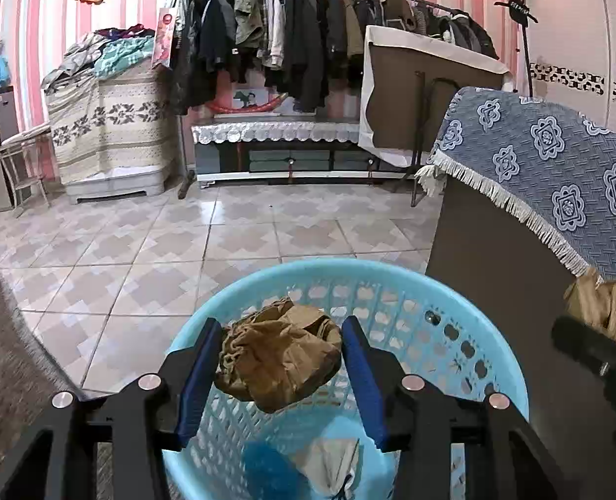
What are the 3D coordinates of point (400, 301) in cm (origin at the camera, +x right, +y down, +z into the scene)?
(9.0, 4.9, 28.3)

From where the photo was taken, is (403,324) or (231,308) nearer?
(231,308)

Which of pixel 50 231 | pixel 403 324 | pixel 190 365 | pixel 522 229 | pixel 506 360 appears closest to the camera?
pixel 190 365

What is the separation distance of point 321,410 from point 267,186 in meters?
1.658

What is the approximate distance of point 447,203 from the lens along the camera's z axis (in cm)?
74.7

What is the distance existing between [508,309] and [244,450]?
591 millimetres

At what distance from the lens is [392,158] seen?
5.592ft

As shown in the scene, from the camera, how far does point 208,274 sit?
1084mm

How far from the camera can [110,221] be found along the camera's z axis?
4.629ft

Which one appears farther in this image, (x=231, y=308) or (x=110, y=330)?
(x=110, y=330)

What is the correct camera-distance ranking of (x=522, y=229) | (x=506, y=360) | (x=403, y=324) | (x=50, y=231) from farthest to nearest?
(x=50, y=231) → (x=522, y=229) → (x=403, y=324) → (x=506, y=360)

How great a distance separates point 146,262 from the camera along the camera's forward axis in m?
1.118

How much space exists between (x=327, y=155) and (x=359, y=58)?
665 mm

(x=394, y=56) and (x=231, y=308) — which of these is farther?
(x=394, y=56)

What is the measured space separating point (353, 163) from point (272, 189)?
57.2 centimetres

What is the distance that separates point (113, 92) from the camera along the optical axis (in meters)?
1.303

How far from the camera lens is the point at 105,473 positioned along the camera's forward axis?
103 millimetres

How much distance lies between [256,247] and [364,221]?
1.935 ft

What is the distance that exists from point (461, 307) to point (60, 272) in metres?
1.411

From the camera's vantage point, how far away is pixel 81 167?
1465mm

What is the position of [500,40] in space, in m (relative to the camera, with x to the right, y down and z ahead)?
(1.838, -1.908, 1.871)

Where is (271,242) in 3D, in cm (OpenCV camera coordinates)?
(-15.9, -3.3, 130.8)

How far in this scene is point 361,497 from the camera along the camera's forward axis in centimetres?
27.2
